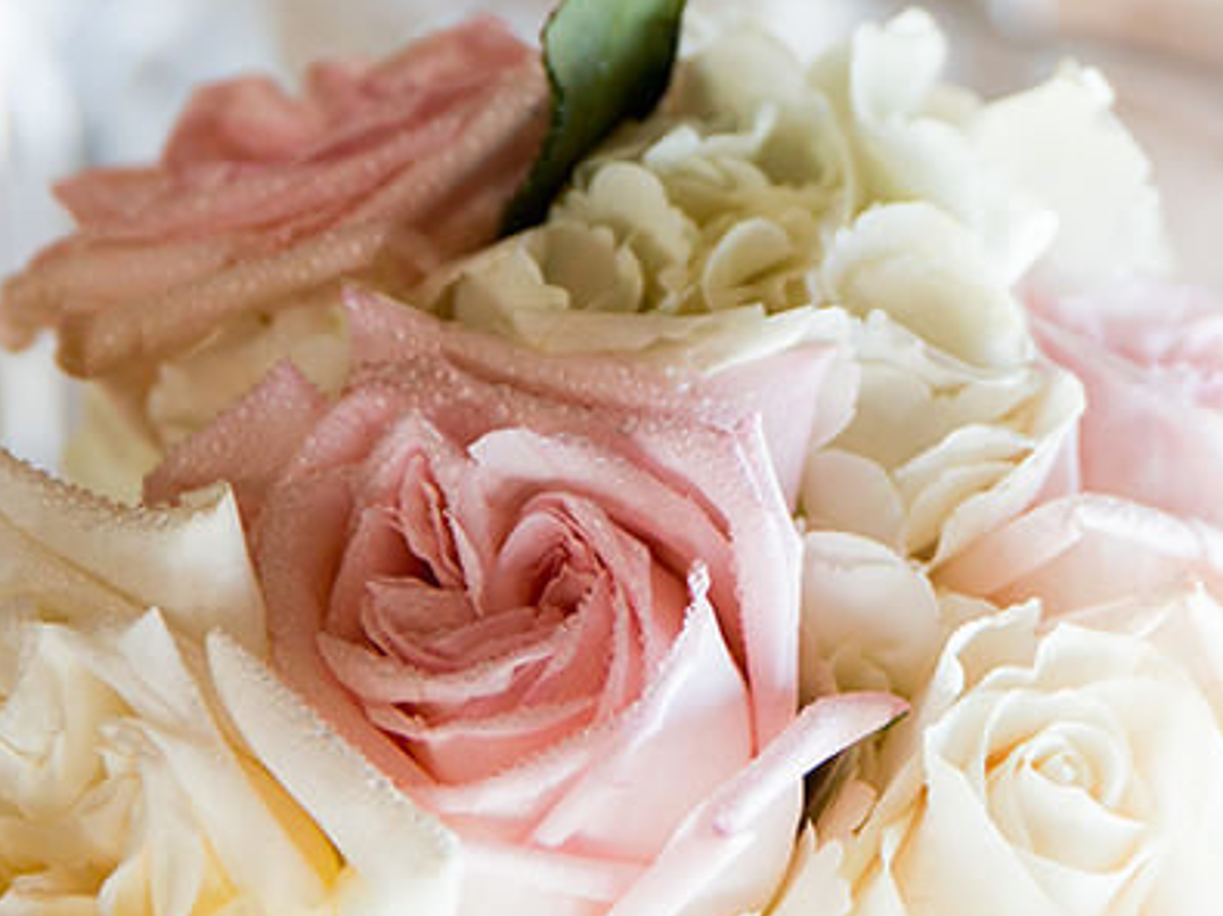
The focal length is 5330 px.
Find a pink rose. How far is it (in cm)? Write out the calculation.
Position in the image: (552, 620)
Opposite edges: (357, 295), (747, 908)
Size in the image = √((747 - 357)² + (908 - 295)²) = 727 px
True size ≈ 7.7 cm
Distance from the camera = focal length · true size / size in the image = 5330 · 7.7 / 727 = 56.5 cm
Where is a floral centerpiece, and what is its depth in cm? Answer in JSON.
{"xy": [630, 778], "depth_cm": 55.9}
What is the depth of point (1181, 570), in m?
0.589
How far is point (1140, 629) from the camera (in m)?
0.580
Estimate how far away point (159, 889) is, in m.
0.546
